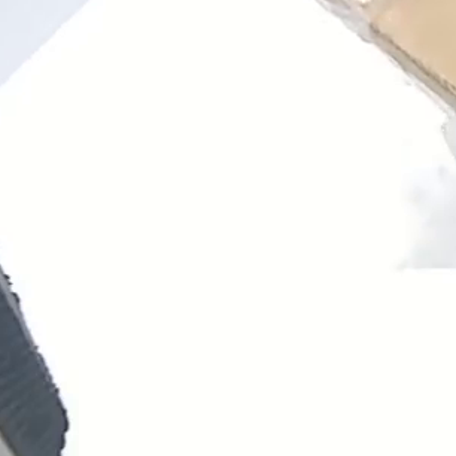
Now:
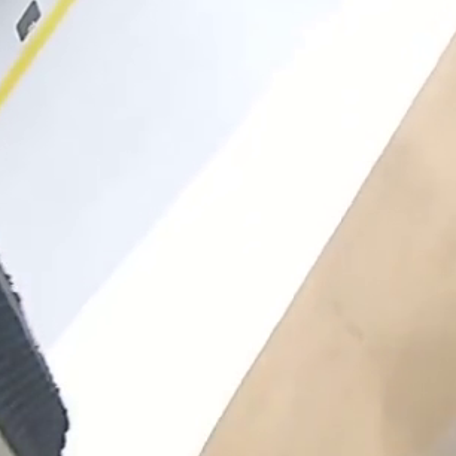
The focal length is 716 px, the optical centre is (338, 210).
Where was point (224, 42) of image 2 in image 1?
out of view
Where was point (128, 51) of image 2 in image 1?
out of view
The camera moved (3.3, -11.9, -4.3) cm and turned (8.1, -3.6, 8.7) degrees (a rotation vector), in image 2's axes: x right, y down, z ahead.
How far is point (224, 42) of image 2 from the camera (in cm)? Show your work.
Same point in image 1: out of view, so can't triangulate
Depth by eye ≈ 163.3 cm
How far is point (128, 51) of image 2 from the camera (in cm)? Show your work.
Same point in image 1: out of view, so can't triangulate
Depth by eye ≈ 186.5 cm
